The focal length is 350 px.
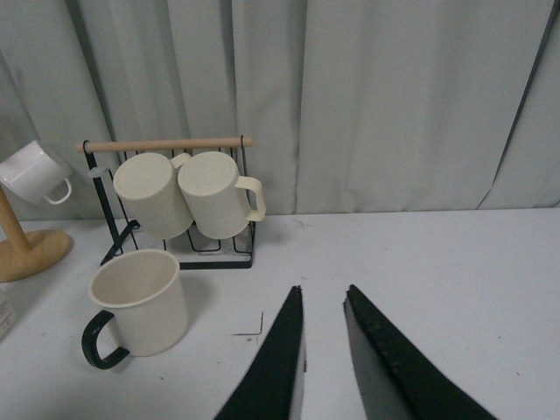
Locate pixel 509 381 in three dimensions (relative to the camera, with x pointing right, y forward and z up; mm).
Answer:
(234, 353, -171)

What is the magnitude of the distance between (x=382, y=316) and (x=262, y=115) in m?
0.47

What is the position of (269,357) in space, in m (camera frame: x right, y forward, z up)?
(-0.002, 0.070, -0.029)

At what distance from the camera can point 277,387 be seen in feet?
0.20

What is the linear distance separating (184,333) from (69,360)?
126mm

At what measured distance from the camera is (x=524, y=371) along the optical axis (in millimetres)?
362

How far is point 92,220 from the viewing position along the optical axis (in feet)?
2.10

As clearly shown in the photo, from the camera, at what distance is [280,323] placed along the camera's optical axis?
0.268 feet

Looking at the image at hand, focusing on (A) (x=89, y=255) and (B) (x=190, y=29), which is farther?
(A) (x=89, y=255)

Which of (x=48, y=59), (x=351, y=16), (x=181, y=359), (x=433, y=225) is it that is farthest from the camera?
(x=433, y=225)

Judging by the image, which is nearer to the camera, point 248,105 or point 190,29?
point 190,29

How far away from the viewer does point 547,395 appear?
34.0 cm

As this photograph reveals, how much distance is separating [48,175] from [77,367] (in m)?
0.27

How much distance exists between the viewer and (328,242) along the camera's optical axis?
1.847 feet

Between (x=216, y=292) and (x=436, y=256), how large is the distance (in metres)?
0.33

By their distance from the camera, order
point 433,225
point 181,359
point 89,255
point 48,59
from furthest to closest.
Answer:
point 433,225 > point 89,255 > point 48,59 > point 181,359

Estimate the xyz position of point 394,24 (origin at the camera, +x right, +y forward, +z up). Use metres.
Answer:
(0.147, 0.446, 0.246)

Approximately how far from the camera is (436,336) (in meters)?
0.40

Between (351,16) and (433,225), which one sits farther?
(433,225)

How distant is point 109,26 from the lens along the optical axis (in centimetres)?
44.8

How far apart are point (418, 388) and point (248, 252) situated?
473 millimetres

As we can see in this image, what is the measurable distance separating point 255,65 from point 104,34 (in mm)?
212

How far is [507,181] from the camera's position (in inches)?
23.07
